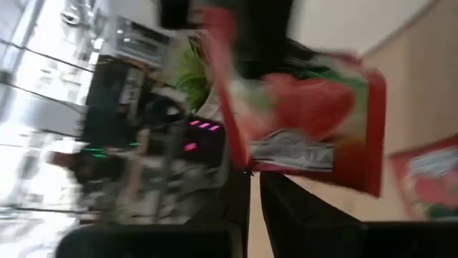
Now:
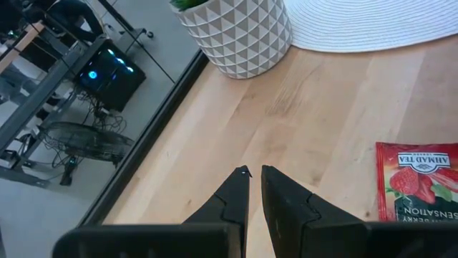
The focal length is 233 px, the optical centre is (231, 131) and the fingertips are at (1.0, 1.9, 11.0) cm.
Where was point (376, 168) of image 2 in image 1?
[397, 181]
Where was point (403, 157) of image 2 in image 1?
[415, 163]
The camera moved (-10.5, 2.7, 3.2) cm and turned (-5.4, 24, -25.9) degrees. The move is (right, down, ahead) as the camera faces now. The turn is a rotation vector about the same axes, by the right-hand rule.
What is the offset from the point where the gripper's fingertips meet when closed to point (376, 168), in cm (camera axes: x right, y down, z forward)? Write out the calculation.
Same point in image 1: (397, 181)
Lens distortion: small
With the camera's turn undone = (397, 181) rotated by (5.4, -24, 25.9) degrees = (253, 189)
Parallax in x = 253 - 376 = -123 px
Pixels from centre = 253 - 231 = 22 px
Depth = (focal length · move right - pixels from centre · move ahead) / parallax = (233 · (-10.5) - 22 · 3.2) / (-123) = (-2446.5 - 70.4) / (-123) = -2516.9 / (-123) = 20.5 cm
Right of the camera = (x - centre x) · depth / focal length = (376 - 231) · 20.5 / 233 = 12.8 cm
Down from the camera = (y - centre y) · depth / focal length = (168 - 131) · 20.5 / 233 = 3.3 cm
Offset = (right, down, depth) - fingertips = (12.8, 3.3, 20.5) - (1.0, 1.9, 11.0) = (11.8, 1.4, 9.5) cm
If I closed now, would that point be between the fingertips? no
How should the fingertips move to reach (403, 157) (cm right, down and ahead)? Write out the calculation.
Same point in image 1: (415, 163)
Lens distortion: small
With the camera's turn undone = (415, 163) rotated by (5.4, -24, 25.9) degrees = (271, 180)
Parallax in x = 271 - 403 = -132 px
Pixels from centre = 271 - 231 = 40 px
Depth = (focal length · move right - pixels from centre · move ahead) / parallax = (233 · (-10.5) - 40 · 3.2) / (-132) = (-2446.5 - 128) / (-132) = -2574.5 / (-132) = 19.5 cm
Right of the camera ≈ 14.7 cm
Down from the camera ≈ 2.2 cm
Offset = (right, down, depth) - fingertips = (14.7, 2.2, 19.5) - (1.0, 1.9, 11.0) = (13.7, 0.3, 8.5) cm
If I closed now, would that point be between the fingertips? no
